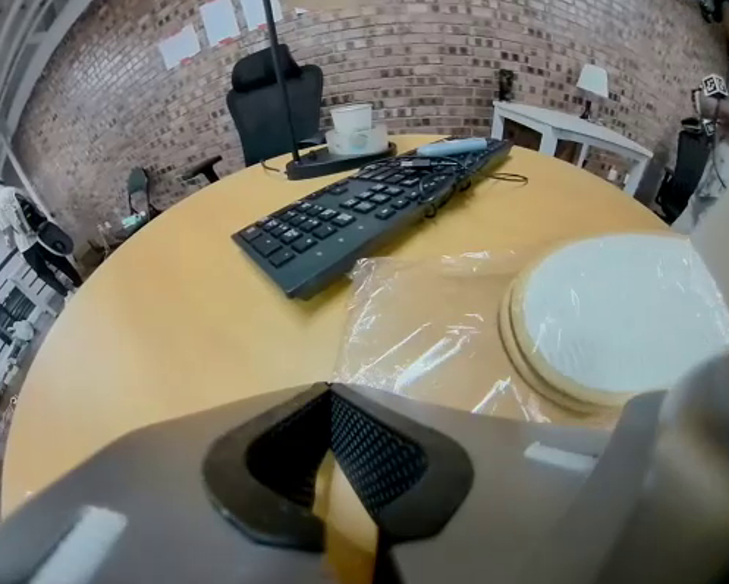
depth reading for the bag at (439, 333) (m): 0.127
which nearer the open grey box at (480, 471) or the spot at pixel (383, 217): Open grey box not found.
